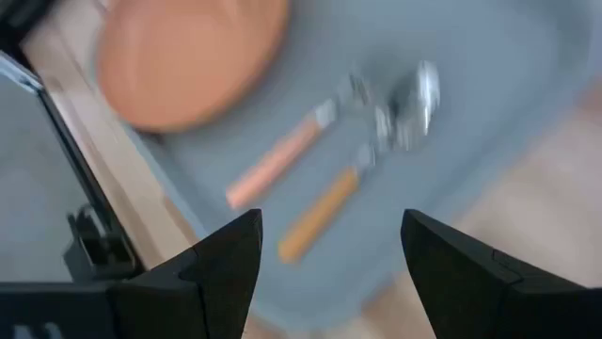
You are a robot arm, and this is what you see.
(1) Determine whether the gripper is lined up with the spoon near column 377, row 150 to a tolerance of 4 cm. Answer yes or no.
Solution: no
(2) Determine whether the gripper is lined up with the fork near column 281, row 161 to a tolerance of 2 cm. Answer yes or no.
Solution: no
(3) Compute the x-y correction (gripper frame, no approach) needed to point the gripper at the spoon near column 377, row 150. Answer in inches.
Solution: right: 2.1 in; down: 0.8 in
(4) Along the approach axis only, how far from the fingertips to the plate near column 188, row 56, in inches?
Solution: approximately 11.4 in
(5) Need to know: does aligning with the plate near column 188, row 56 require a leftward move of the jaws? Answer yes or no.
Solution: yes
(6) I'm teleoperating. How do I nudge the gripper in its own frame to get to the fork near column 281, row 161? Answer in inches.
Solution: left: 1.2 in; down: 1.4 in; forward: 7.0 in
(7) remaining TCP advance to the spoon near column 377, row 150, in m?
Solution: approximately 0.160 m
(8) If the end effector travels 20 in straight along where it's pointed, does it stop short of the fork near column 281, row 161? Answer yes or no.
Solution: no
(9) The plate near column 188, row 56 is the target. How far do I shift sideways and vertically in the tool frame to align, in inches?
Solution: left: 5.8 in; up: 2.2 in
